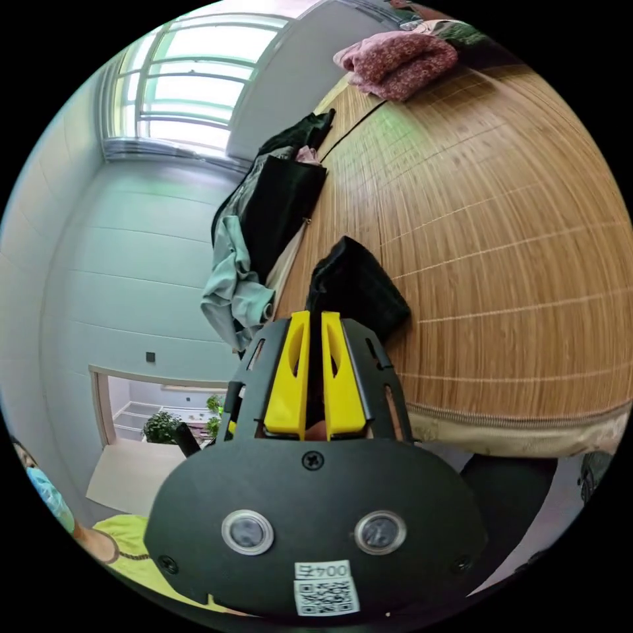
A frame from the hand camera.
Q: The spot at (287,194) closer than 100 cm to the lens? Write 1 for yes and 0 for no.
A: 1
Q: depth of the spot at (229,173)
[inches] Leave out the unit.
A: 98.6
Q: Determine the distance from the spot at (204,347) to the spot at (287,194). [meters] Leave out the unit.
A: 2.359
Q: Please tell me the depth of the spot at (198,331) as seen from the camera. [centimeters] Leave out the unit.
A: 228.4
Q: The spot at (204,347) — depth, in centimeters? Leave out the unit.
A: 231.7
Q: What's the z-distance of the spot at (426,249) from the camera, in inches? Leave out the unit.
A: 10.9
